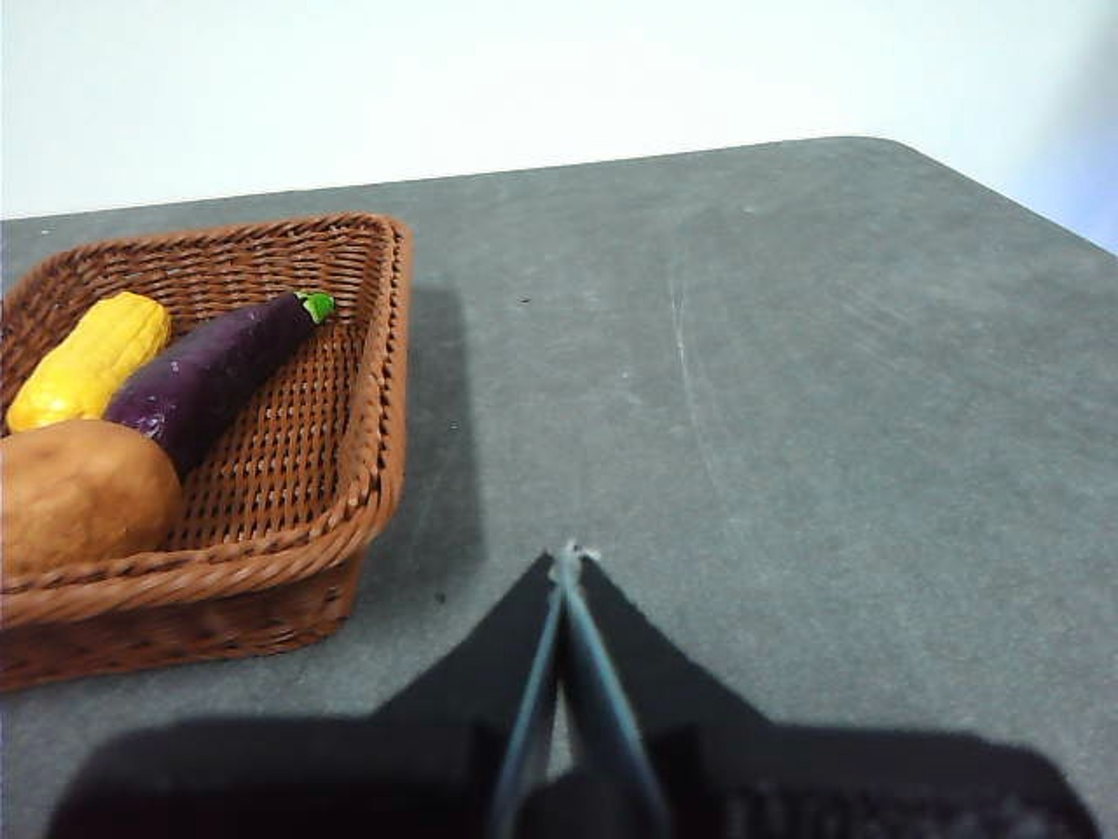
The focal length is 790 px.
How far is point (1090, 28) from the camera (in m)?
0.726
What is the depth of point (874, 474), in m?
0.334
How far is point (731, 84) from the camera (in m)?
0.707
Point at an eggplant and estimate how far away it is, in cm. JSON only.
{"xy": [184, 397], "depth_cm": 31.3}
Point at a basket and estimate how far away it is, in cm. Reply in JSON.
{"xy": [292, 493], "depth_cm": 32.1}
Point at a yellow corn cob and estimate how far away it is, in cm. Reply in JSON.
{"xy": [123, 332], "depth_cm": 36.4}
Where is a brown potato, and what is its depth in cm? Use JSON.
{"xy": [91, 490], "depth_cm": 25.0}
